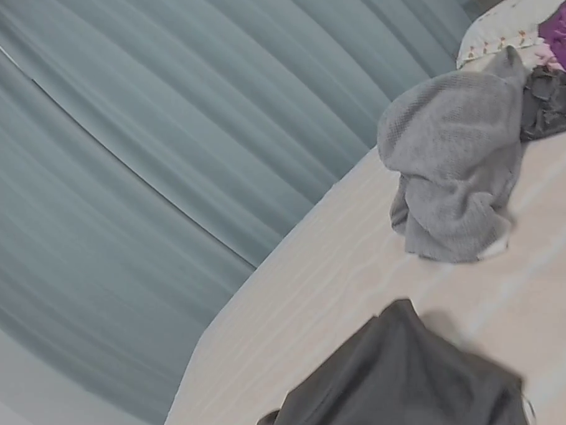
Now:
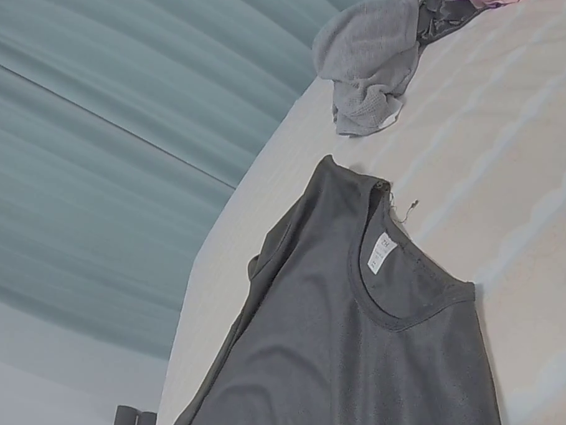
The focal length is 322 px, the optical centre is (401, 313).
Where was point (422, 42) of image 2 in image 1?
[525, 138]
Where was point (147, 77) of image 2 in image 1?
[182, 134]
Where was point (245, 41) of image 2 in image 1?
[287, 114]
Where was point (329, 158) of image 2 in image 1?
[406, 304]
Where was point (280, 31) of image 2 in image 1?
[324, 109]
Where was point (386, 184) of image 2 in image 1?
[515, 380]
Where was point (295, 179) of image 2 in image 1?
[328, 293]
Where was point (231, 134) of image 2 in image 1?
[260, 209]
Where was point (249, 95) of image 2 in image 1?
[284, 171]
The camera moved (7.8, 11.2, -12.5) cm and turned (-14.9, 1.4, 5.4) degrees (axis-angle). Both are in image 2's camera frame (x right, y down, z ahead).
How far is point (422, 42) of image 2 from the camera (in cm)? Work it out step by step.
Match in image 1: (525, 138)
Lens distortion: too large to triangulate
Estimated depth ≈ 39.3 cm
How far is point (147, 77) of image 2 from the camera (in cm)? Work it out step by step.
Match in image 1: (182, 134)
Lens distortion: too large to triangulate
Estimated depth ≈ 97.9 cm
